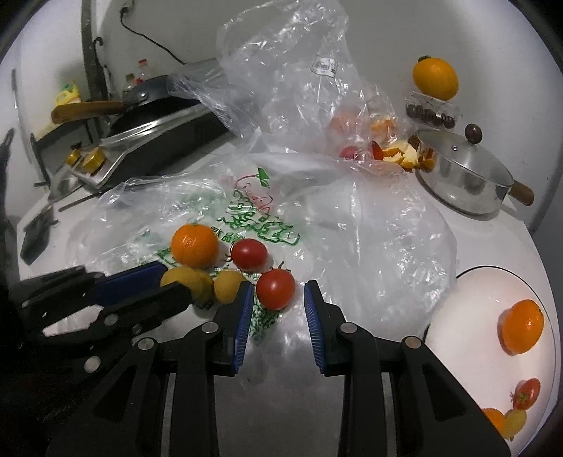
Q1. Do you have the black pan in sight? Answer yes or no.
A1. yes

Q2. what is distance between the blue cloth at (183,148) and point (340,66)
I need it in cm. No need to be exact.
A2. blue cloth not found

Q3. How far does the orange at (435,78) lie from the point of view of this shot (cm)? No need to be exact.
A3. 23 centimeters

Q4. Where in the image do you see a red tomato, and how far from the camera (in cm)?
A4. (274,289), 13 centimeters

